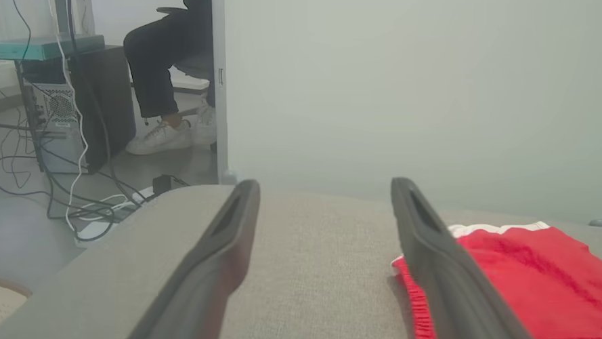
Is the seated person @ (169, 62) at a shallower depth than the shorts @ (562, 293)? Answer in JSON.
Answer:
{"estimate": false}
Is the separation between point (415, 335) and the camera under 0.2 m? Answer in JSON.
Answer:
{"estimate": false}
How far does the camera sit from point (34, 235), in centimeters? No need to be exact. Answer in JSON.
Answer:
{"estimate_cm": 112}
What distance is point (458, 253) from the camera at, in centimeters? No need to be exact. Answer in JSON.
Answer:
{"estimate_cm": 7}
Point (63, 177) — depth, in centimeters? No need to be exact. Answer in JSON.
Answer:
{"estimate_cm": 132}
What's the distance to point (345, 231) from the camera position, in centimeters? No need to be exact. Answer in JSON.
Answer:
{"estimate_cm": 43}
